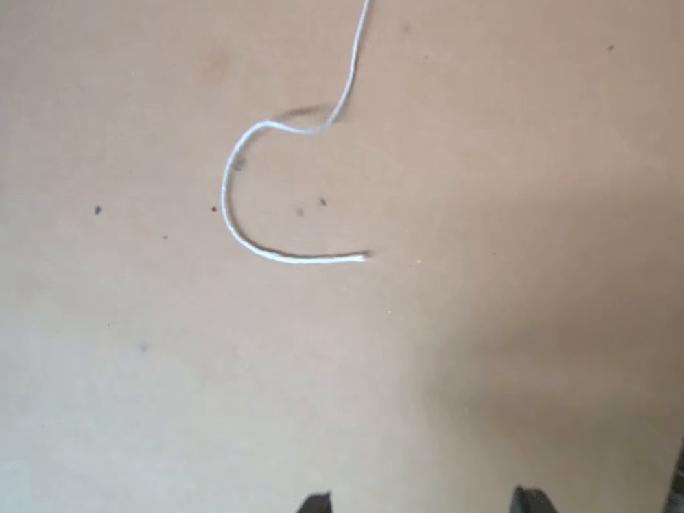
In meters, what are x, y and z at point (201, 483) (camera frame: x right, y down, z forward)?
(-0.045, 0.071, 0.165)

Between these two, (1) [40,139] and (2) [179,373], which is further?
(1) [40,139]

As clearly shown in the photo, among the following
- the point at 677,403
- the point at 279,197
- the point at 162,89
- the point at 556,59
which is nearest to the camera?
the point at 677,403

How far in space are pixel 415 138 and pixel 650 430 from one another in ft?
0.333

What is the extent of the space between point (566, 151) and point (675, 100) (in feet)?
0.101

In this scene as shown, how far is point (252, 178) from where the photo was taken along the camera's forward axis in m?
0.165

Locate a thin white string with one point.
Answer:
(359, 32)

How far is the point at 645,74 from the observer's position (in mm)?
114

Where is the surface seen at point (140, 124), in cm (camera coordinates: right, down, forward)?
(-7.0, -4.5, 18.3)

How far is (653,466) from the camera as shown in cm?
10.6

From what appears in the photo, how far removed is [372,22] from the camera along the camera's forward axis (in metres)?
0.151

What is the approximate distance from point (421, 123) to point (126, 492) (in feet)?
0.512

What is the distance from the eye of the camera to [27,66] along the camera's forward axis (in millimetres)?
197

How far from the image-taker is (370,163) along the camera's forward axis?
14.8cm

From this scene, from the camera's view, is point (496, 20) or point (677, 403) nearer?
point (677, 403)

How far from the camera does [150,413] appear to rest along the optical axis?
17.5 cm

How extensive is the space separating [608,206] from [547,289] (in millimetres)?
27

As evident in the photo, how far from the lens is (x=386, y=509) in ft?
0.455
